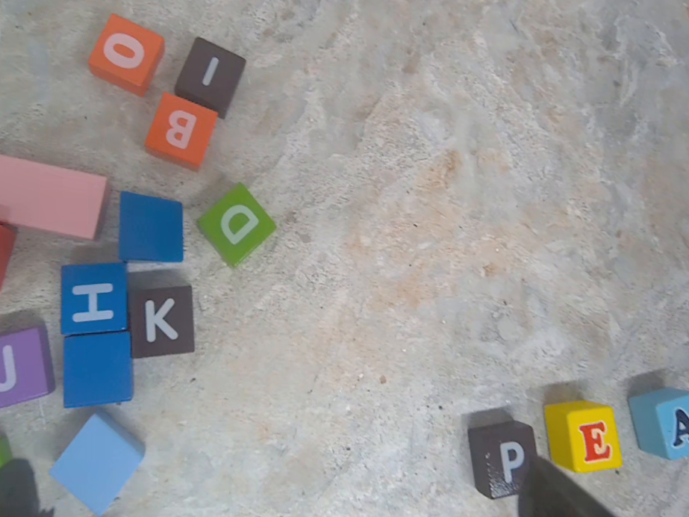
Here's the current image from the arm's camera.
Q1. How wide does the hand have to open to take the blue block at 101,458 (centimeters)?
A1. 2.9 cm

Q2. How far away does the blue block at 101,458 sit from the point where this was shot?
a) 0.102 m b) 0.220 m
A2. b

